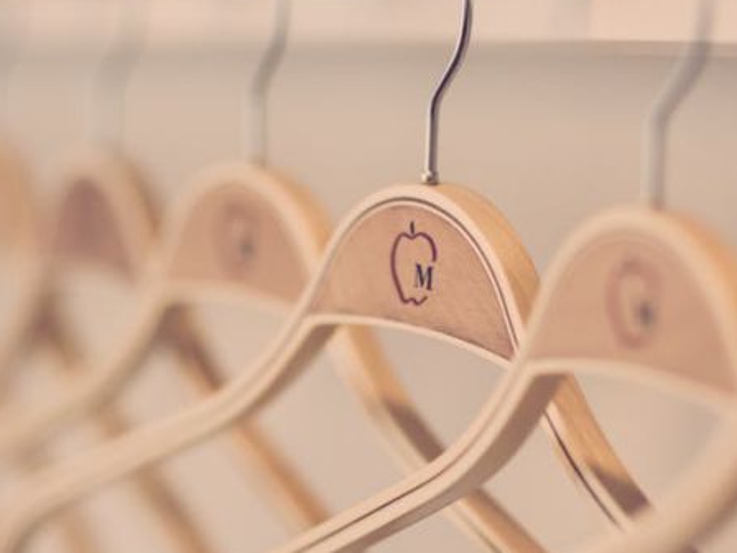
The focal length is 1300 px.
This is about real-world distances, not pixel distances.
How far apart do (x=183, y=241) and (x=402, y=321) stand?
0.58ft

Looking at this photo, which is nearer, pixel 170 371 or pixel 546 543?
pixel 546 543

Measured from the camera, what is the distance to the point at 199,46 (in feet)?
3.22

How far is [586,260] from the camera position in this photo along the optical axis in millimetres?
490

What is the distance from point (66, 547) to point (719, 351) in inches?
26.4

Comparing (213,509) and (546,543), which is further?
(213,509)

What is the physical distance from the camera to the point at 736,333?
44 cm

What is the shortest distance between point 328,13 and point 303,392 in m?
0.27

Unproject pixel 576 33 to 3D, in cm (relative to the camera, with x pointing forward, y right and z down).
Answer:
(71, 11, -13)

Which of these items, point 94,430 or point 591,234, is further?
point 94,430

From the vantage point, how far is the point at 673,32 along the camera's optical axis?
663 millimetres

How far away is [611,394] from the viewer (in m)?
0.74

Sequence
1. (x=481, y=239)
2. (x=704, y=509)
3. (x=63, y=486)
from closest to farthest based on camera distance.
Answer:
(x=704, y=509) → (x=481, y=239) → (x=63, y=486)

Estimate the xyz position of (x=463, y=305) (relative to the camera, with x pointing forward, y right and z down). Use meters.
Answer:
(0.55, 0.04, 0.01)

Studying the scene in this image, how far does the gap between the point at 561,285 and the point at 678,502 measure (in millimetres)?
94

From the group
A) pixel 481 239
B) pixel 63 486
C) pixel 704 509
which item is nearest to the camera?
pixel 704 509

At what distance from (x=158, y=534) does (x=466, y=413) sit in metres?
0.33

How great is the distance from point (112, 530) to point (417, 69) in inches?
19.6

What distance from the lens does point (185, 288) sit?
0.71 metres

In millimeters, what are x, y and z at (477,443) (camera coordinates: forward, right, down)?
(528, 44, 68)

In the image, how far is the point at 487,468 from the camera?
1.74ft

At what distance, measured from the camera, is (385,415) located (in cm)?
63

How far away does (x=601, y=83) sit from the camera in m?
0.73
